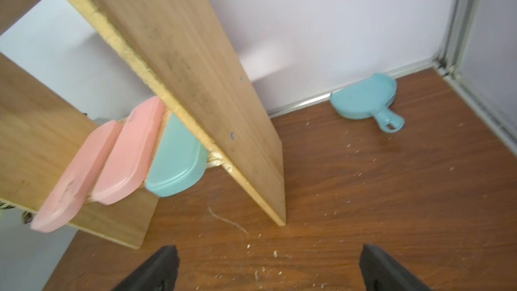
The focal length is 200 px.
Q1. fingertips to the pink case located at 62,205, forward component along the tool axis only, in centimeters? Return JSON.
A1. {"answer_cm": 16.7}

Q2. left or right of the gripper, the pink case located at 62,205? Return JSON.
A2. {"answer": "left"}

